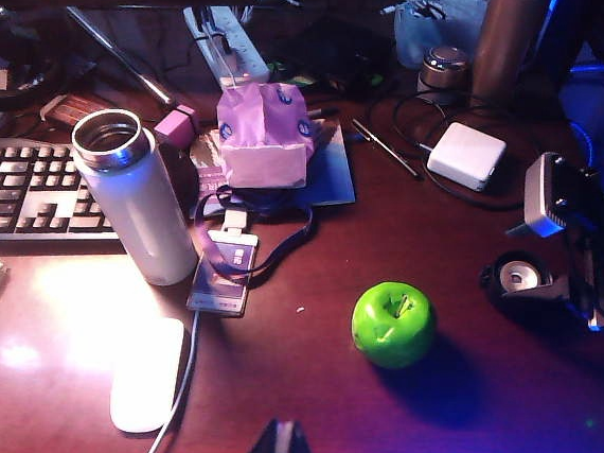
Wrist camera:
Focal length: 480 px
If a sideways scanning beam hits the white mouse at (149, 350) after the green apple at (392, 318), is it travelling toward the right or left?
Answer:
left
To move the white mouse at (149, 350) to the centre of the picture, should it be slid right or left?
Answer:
right
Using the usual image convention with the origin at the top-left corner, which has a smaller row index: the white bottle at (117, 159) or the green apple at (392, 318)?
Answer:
the white bottle
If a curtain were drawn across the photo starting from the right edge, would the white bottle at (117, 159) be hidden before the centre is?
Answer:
no
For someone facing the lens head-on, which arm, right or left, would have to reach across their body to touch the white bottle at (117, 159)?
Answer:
left
